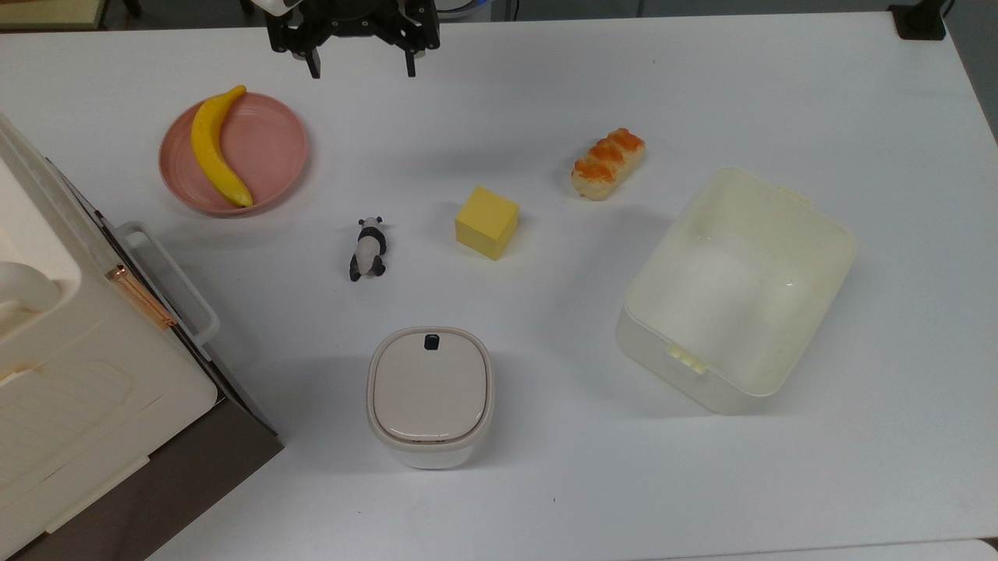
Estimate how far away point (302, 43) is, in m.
0.631
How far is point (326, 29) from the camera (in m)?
0.603
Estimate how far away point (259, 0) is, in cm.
48.4
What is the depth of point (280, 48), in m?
0.633
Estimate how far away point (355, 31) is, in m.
0.620
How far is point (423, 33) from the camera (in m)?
0.625
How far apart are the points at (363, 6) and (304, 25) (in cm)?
10.4
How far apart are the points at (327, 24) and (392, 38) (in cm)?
5.8
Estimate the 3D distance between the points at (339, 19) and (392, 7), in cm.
5.3
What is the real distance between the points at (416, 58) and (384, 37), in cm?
5.2
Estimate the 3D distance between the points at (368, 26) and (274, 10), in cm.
12.1
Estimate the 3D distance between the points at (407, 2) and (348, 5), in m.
0.063
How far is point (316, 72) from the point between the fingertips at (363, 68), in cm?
4.6
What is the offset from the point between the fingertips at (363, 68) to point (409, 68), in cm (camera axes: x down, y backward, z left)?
0.5, 1.5, -4.7
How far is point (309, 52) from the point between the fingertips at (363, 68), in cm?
5.8
